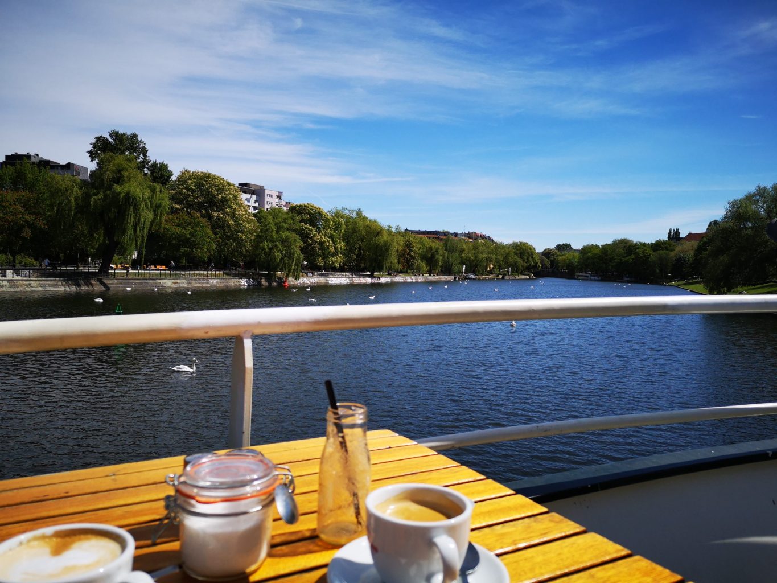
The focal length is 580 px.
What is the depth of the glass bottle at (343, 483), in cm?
89.4
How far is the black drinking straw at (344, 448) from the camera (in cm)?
88.9
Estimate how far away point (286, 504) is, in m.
0.802
